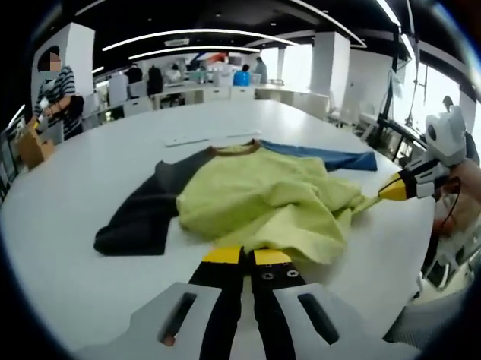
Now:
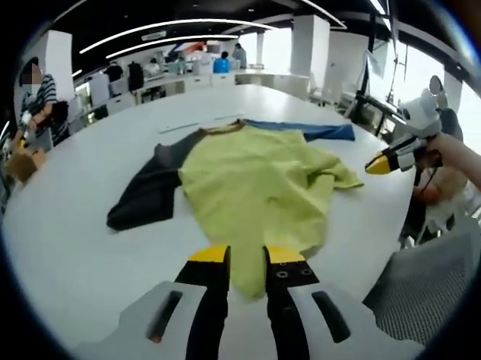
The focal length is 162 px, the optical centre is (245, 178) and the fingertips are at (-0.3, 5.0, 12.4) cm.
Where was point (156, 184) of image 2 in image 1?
[150, 210]
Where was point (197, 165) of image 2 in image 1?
[200, 192]
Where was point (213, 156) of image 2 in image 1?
[220, 182]
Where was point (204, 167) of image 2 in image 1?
[206, 196]
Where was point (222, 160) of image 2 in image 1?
[228, 190]
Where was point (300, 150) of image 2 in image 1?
[319, 183]
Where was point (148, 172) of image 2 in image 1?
[144, 194]
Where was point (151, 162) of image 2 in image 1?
[150, 181]
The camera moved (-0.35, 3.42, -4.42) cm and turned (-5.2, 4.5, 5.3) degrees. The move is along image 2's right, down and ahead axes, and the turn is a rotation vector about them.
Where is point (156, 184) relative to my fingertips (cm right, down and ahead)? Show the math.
Match in image 1: (150, 210)
Lens distortion: too large to triangulate
Estimated depth ≈ 24.9 cm
Right of the camera ≈ -15.4 cm
Down from the camera ≈ 1.0 cm
From the fingertips = (right, down, depth) - fingertips = (-15.4, 1.0, 24.9) - (-0.3, 5.0, 12.4) = (-15.1, -4.0, 12.5) cm
Between the fingers? no
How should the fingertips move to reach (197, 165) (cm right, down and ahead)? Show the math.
Match in image 1: (200, 192)
Lens distortion: too large to triangulate
Estimated depth ≈ 30.4 cm
Right of the camera ≈ -9.2 cm
Down from the camera ≈ -2.7 cm
From the fingertips = (right, down, depth) - fingertips = (-9.2, -2.7, 30.4) - (-0.3, 5.0, 12.4) = (-8.9, -7.7, 18.0) cm
Between the fingers? no
